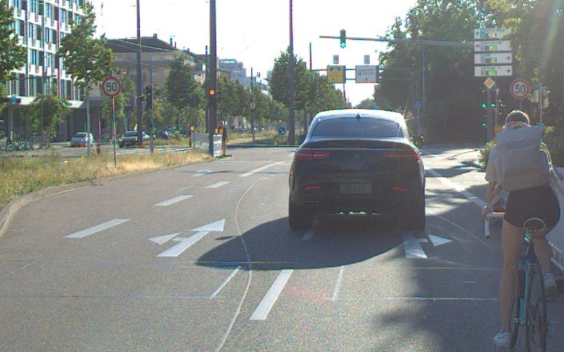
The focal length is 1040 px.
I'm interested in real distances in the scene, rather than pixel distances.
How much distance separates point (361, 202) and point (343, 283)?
3989mm

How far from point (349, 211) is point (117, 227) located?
365 cm

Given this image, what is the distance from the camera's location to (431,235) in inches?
576

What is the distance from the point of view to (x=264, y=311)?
876cm

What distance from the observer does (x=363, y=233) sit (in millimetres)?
14934

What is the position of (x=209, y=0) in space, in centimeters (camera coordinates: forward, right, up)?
(5104, -352, 817)

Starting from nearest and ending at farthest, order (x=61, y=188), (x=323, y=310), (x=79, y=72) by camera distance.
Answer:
1. (x=323, y=310)
2. (x=61, y=188)
3. (x=79, y=72)

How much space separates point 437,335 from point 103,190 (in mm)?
18416

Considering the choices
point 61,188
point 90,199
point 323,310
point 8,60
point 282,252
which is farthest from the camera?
point 8,60

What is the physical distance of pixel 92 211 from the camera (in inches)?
746

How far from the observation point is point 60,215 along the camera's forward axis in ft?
59.8

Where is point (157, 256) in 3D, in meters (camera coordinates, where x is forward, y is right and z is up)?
(12.48, -1.44, -0.89)

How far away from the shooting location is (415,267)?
1135 centimetres

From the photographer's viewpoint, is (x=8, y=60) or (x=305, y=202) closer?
(x=305, y=202)

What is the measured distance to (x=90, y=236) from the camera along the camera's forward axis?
48.4 feet

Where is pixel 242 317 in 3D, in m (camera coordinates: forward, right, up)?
(8.41, -0.31, -1.07)

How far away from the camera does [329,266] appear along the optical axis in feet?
37.7

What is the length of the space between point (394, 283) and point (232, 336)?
303cm

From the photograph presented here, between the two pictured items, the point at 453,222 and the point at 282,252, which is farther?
the point at 453,222

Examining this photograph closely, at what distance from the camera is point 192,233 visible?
15.2 meters

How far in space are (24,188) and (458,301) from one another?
17.0 meters

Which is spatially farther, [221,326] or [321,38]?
[321,38]

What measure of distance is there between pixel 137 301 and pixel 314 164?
18.0 feet
